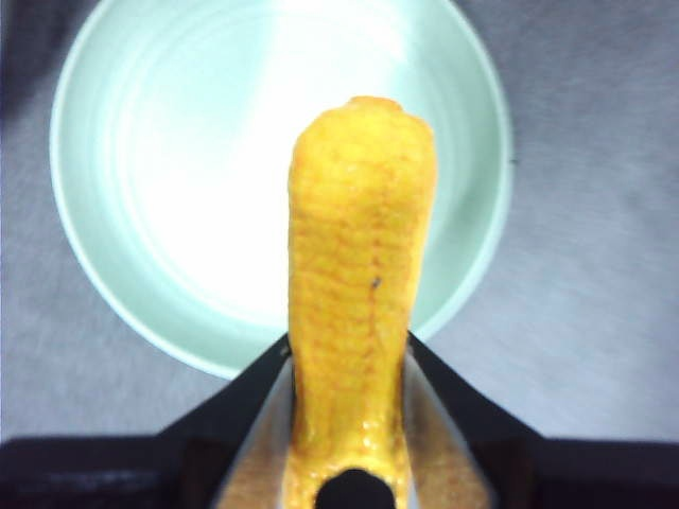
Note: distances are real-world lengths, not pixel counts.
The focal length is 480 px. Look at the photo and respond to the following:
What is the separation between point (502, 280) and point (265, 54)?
166 millimetres

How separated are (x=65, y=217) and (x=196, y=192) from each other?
0.186ft

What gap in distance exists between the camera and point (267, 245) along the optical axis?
242 mm

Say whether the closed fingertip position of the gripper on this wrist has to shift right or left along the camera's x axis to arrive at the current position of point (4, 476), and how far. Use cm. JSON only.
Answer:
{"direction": "left", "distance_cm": 3.8}

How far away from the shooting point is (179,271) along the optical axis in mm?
240

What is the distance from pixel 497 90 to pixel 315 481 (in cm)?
17.5

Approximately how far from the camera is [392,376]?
11.2 centimetres

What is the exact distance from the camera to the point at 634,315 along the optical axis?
0.269 m

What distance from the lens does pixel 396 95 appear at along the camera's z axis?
0.747 ft

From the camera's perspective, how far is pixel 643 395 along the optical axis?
0.281 m

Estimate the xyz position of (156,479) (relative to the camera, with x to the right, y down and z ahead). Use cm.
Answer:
(-2.1, 2.5, 5.3)

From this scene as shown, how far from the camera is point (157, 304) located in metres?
0.233

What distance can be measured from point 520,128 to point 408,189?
6.43 inches

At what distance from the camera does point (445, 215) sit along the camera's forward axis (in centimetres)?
24.2

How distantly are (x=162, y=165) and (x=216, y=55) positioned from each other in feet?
0.187

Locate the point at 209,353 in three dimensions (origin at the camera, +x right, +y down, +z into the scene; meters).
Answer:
(-0.068, 0.049, 0.234)

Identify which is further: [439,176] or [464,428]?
[439,176]

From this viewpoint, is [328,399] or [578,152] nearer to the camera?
[328,399]

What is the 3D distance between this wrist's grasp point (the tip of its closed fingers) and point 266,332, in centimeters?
12.3

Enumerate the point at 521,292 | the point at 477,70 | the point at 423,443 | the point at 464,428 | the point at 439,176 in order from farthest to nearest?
the point at 521,292 > the point at 439,176 > the point at 477,70 > the point at 423,443 > the point at 464,428

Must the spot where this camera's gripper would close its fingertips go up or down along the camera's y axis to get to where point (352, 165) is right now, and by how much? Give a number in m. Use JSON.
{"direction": "up", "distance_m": 0.044}

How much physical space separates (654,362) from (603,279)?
6.2cm

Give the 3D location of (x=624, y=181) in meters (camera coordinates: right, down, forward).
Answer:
(0.144, -0.037, 0.251)

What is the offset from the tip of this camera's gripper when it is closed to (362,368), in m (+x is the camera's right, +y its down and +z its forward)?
(0.003, 0.000, -0.025)

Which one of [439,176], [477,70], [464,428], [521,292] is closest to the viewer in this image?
[464,428]

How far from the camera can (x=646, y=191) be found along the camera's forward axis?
253 mm

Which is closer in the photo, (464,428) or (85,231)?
(464,428)
